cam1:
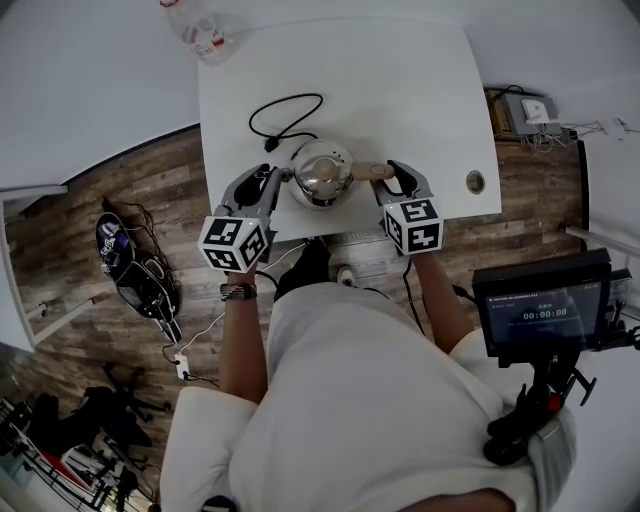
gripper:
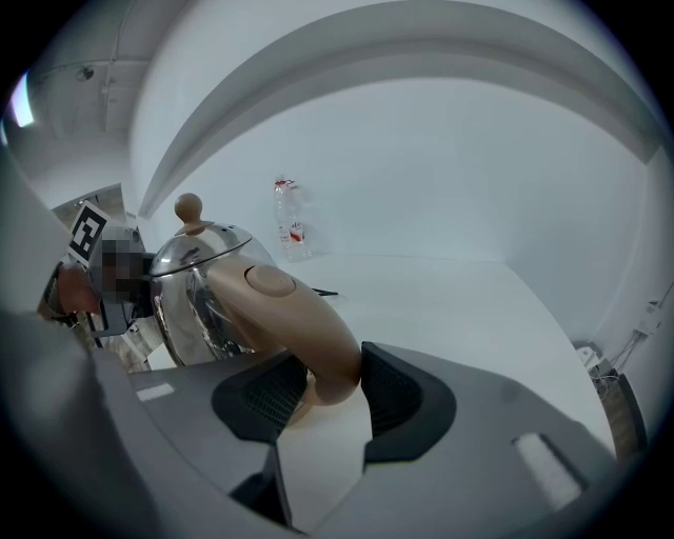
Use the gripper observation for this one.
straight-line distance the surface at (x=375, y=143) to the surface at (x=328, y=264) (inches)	16
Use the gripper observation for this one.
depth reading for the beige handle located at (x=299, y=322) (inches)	3
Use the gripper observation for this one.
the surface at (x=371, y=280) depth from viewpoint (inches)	16
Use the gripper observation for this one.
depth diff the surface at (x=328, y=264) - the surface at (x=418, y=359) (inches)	18
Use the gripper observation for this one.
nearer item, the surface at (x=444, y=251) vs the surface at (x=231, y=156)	surface at (x=444, y=251)
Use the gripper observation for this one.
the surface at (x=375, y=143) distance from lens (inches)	15
